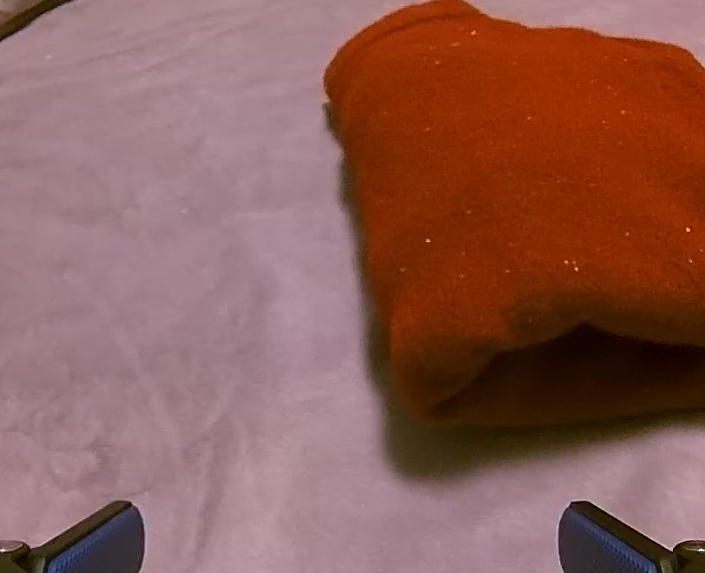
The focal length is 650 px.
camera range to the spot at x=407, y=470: 28.1 centimetres
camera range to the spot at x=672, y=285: 23.8 centimetres
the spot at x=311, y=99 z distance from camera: 46.4 centimetres
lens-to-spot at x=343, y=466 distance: 28.5 centimetres
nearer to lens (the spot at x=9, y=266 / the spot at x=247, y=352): The spot at x=247, y=352
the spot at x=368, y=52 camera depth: 38.9 centimetres
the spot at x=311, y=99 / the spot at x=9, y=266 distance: 24.2 centimetres
